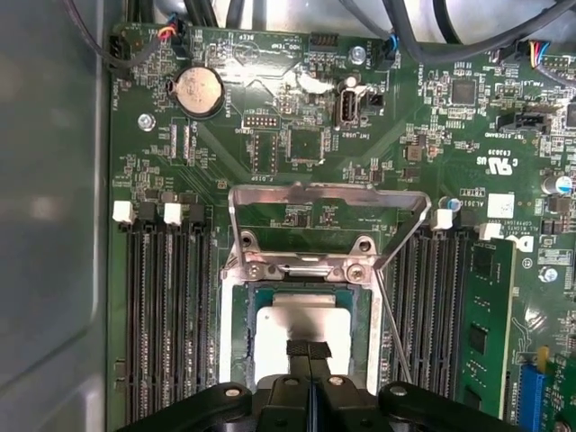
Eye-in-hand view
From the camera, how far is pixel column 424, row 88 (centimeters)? ~16.8 centimeters.
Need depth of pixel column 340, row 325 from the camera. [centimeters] ~16.3 centimeters.
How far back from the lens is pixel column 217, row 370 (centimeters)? ~16.8 centimeters.
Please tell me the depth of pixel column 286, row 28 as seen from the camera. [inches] ~6.9 inches.
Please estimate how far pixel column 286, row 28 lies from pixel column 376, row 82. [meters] ~0.053 meters.
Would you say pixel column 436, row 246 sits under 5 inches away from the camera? No.
